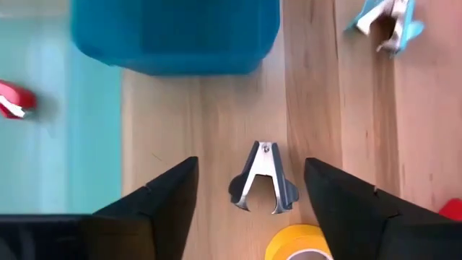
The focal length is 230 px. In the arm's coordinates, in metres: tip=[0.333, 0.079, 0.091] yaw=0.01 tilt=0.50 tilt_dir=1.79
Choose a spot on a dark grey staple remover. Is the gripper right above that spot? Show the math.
Dark grey staple remover: at (263, 165)
Where the gripper would land: (257, 169)
Gap right in the picture ≈ 0.005 m
Gap up in the picture ≈ 0.004 m
Picture right, in the arm's axes = (cos(yaw), sin(yaw)) = (cos(0.01), sin(0.01)) = (1.000, 0.010)
Picture up, in the arm's axes = (-sin(yaw), cos(yaw)) = (-0.010, 1.000)
Move = gap right · picture right + gap up · picture up = 0.005 · (1.000, 0.010) + 0.004 · (-0.010, 1.000) = (0.005, 0.004) m
New position = tip + move = (0.333, 0.079) + (0.005, 0.004) = (0.338, 0.083) m
Length of the move = √(0.005² + 0.004²) = 0.006 m
Lined up (within 0.02 m)? 0.006 < 0.02, so yes
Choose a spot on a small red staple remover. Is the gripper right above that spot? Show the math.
Small red staple remover: at (18, 100)
Where the gripper would land: (257, 169)
Gap right in the picture ≈ -0.203 m
Gap up in the picture ≈ 0.060 m
Picture right, in the arm's axes = (cos(yaw), sin(yaw)) = (cos(0.01), sin(0.01)) = (1.000, 0.010)
Picture up, in the arm's axes = (-sin(yaw), cos(yaw)) = (-0.010, 1.000)
Move = gap right · picture right + gap up · picture up = -0.203 · (1.000, 0.010) + 0.060 · (-0.010, 1.000) = (-0.204, 0.058) m
New position = tip + move = (0.333, 0.079) + (-0.204, 0.058) = (0.129, 0.137) m
Length of the move = √((-0.204)² + 0.058²) = 0.212 m
Lined up (within 0.02 m)? 0.212 ≥ 0.02, so no
